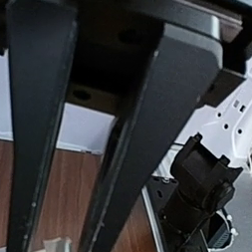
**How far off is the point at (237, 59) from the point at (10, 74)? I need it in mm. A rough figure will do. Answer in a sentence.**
The real-world distance between the point at (10, 74) and the point at (237, 59) is approximately 79 mm.

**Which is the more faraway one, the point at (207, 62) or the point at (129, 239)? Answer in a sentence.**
Comparing the point at (129, 239) and the point at (207, 62), the more distant object is the point at (129, 239).

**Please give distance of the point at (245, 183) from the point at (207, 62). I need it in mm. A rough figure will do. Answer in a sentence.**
Measured point to point, the point at (245, 183) and the point at (207, 62) are 639 mm apart.

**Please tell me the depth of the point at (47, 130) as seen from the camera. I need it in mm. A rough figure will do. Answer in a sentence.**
Relative to the camera, the point at (47, 130) sits at a depth of 84 mm.

